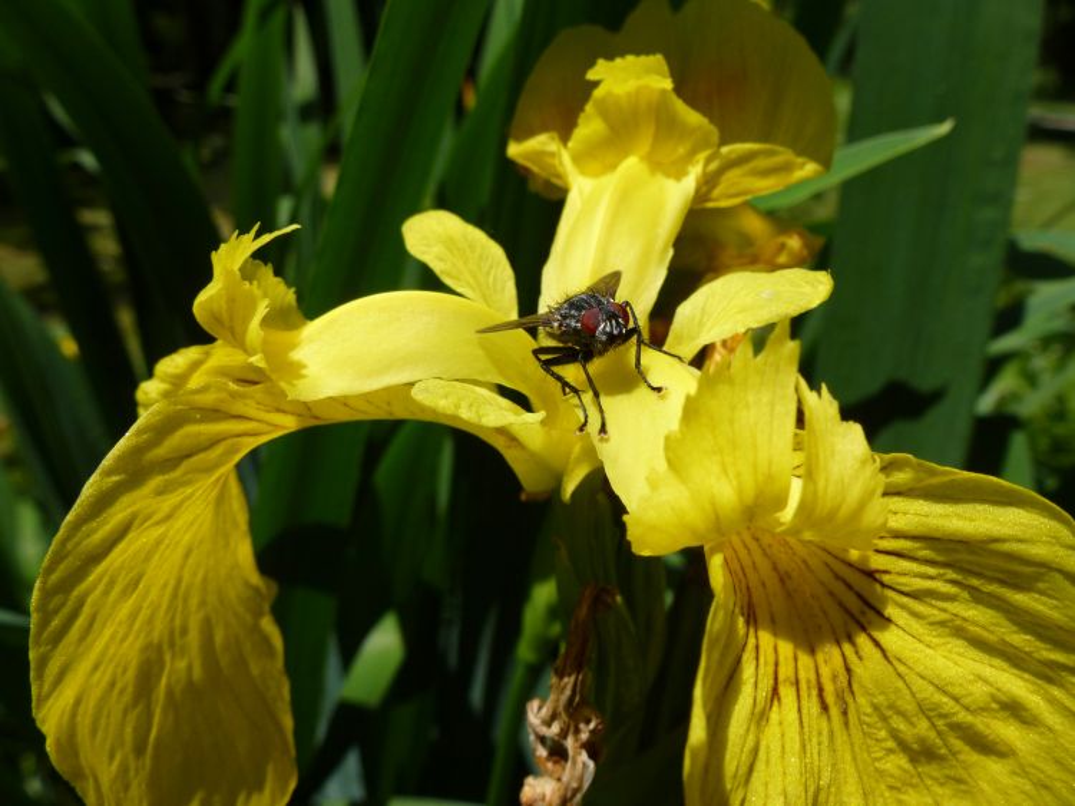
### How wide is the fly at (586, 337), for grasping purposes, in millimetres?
12 millimetres or so.

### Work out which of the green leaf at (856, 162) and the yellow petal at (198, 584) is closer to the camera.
The nearer one is the yellow petal.

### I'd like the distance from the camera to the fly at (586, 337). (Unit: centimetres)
The depth is 13.5 centimetres.

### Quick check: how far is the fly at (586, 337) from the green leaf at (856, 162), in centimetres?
Straight line: 4.4 centimetres.

